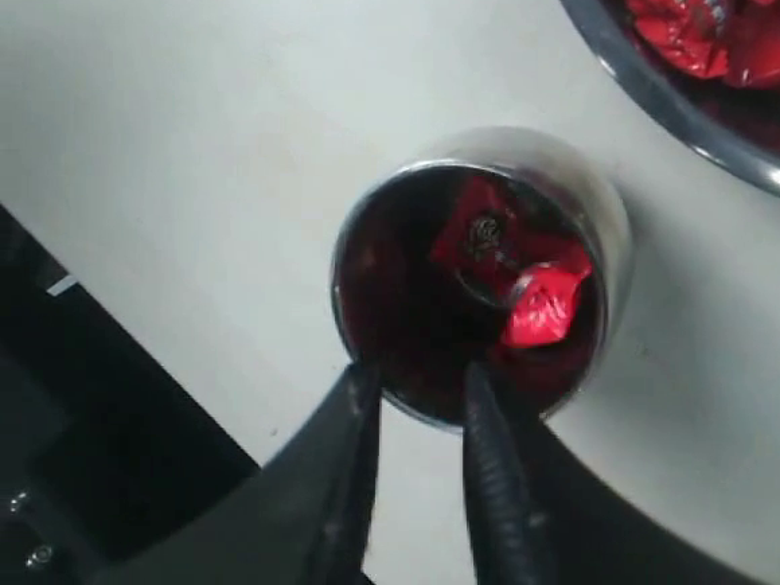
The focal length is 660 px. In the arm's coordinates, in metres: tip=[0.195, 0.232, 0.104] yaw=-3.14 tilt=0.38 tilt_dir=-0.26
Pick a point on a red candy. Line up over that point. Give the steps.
Red candy: at (679, 0)
Going straight down, the gripper lands at: (544, 252)
Offset right in the picture ≈ 0.034 m
Offset up in the picture ≈ 0.077 m
Picture right, in the arm's axes = (cos(yaw), sin(yaw)) = (cos(-3.14), sin(-3.14)) = (-1.000, -0.002)
Picture up, in the arm's axes = (-sin(yaw), cos(yaw)) = (0.002, -1.000)
Move = offset right × picture right + offset up × picture up = 0.034 × (-1.000, -0.002) + 0.077 × (0.002, -1.000) = (-0.034, -0.077) m
Target = tip + move = (0.195, 0.232) + (-0.034, -0.077) = (0.161, 0.155) m
Distance to move = √((-0.034)² + (-0.077)²) = 0.084 m
Lined up before moving (within 0.02 m)? 0.084 ≥ 0.02, so no
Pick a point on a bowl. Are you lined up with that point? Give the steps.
Bowl: at (745, 131)
Going straight down, the gripper lands at: (544, 252)
Offset right in the picture ≈ 0.053 m
Offset up in the picture ≈ 0.047 m
Picture right, in the arm's axes = (cos(yaw), sin(yaw)) = (cos(-3.14), sin(-3.14)) = (-1.000, -0.002)
Picture up, in the arm's axes = (-sin(yaw), cos(yaw)) = (0.002, -1.000)
Move = offset right × picture right + offset up × picture up = 0.053 × (-1.000, -0.002) + 0.047 × (0.002, -1.000) = (-0.053, -0.047) m
Target = tip + move = (0.195, 0.232) + (-0.053, -0.047) = (0.142, 0.185) m
Distance to move = √((-0.053)² + (-0.047)²) = 0.071 m
Lined up (within 0.02 m)? 0.071 ≥ 0.02, so no
